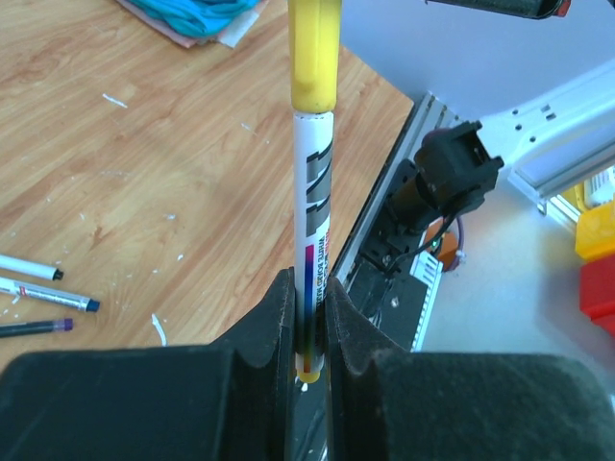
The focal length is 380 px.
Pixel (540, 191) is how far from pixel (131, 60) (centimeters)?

71.5 centimeters

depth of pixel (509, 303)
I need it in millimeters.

541 millimeters

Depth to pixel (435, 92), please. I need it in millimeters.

695 millimeters

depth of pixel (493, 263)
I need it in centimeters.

56.4 centimeters

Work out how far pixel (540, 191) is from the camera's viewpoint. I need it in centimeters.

71.2 centimeters

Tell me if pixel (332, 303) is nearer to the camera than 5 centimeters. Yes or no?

no

